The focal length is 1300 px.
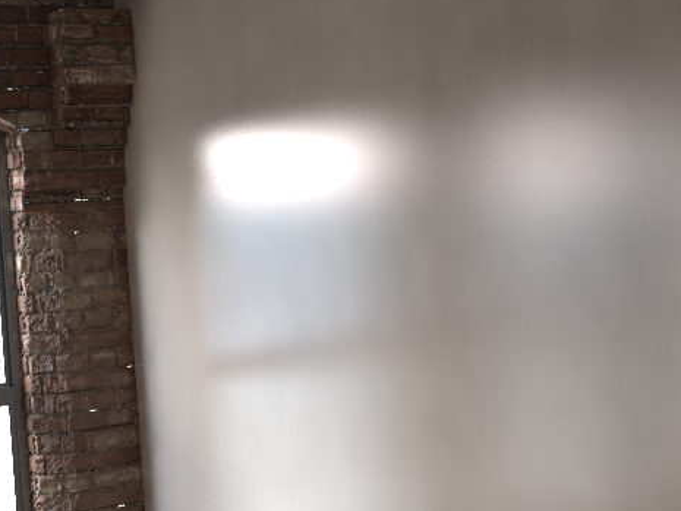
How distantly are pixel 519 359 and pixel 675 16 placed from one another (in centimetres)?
87

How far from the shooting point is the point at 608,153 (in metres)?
2.64

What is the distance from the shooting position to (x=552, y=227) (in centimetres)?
281

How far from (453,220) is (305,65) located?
0.83 m

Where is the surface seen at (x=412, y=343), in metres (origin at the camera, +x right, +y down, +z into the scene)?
(0.18, 0.23, 3.33)

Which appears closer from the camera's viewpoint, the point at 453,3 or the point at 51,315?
the point at 453,3

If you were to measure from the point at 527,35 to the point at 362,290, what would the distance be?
0.96 m

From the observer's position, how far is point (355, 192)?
3523mm

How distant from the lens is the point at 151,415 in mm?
4953

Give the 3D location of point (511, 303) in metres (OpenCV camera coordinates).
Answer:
(0.39, 0.11, 2.96)

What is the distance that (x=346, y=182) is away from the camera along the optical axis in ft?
11.7

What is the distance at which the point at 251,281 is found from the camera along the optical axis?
4.12m

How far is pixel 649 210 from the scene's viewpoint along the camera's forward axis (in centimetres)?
255

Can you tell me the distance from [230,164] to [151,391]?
3.81 feet

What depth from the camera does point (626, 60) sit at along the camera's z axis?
2.58 metres

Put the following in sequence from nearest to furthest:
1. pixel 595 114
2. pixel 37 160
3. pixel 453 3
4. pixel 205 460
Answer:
pixel 595 114 < pixel 453 3 < pixel 205 460 < pixel 37 160

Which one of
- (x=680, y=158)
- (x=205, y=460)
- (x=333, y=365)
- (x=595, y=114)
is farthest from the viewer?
(x=205, y=460)

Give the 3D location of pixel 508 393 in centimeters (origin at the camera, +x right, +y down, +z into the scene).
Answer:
(39, 32, 299)

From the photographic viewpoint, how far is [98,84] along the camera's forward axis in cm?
479

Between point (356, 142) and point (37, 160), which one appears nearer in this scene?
point (356, 142)

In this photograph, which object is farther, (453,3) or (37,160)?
(37,160)

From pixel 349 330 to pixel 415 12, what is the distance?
35.9 inches

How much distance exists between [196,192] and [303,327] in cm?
83
